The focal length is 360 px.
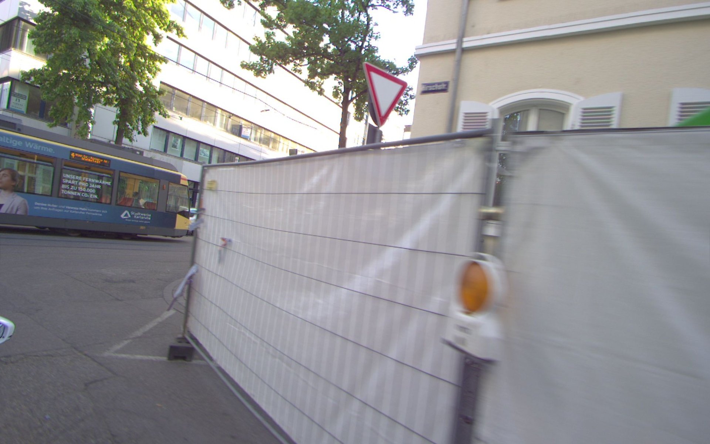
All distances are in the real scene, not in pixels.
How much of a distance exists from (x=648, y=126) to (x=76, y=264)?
10.3 m

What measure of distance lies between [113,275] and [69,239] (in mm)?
7000

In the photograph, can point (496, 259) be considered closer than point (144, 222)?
Yes

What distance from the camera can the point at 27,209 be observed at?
11520mm

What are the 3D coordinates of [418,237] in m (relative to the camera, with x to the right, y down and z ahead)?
(0.30, 0.02, 1.77)

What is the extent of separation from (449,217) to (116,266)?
958 centimetres

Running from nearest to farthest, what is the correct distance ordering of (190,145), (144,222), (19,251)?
1. (19,251)
2. (144,222)
3. (190,145)

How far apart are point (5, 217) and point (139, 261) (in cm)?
480

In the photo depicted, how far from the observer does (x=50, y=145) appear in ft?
38.6

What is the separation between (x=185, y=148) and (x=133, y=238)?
1538 cm

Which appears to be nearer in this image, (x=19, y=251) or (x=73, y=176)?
(x=19, y=251)

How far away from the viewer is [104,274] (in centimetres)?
766

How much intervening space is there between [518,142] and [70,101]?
22623mm

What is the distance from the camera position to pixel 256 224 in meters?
3.11

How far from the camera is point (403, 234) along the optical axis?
6.22 ft

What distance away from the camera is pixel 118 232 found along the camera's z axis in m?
13.8

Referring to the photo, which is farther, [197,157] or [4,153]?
[197,157]

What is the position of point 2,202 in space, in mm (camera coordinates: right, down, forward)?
(-10680, -861, 11015)

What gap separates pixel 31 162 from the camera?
13.4 m

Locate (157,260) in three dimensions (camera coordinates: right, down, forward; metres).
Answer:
(-5.92, 0.81, 10.85)

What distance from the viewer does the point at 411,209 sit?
184 centimetres

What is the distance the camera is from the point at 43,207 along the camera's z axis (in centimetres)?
1186

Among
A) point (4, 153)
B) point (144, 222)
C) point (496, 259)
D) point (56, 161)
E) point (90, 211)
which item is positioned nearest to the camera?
point (496, 259)
